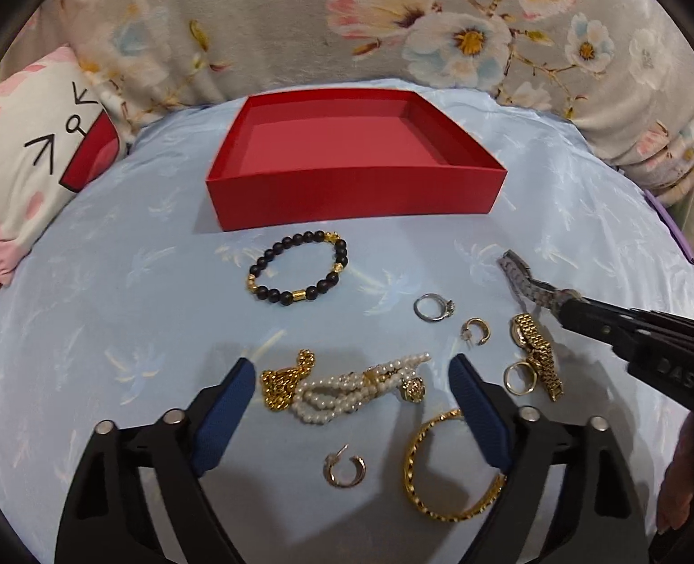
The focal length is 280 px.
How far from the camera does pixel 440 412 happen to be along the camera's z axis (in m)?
0.125

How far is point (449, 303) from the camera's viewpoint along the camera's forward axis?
162 millimetres

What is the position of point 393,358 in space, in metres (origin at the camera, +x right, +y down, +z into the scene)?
(0.025, 0.042, 0.144)

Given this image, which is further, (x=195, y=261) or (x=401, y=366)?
(x=195, y=261)

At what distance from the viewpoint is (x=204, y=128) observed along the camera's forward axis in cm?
32.3

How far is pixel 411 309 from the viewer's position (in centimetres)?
16.5

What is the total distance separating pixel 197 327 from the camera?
150mm

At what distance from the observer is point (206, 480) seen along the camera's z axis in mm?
95

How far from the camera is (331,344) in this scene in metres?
0.149

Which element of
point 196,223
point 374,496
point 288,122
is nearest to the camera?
point 374,496

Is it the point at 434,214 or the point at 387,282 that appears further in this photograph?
the point at 434,214

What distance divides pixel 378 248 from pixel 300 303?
0.071 m

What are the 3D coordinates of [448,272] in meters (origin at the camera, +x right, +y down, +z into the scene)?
(0.071, -0.007, 0.185)

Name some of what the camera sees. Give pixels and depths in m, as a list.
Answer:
- empty red box (356, 192): 0.197 m

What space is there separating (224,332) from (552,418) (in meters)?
0.204

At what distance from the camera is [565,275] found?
0.617 feet

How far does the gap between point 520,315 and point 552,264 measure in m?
0.088

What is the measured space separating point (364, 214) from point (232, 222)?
0.342 feet
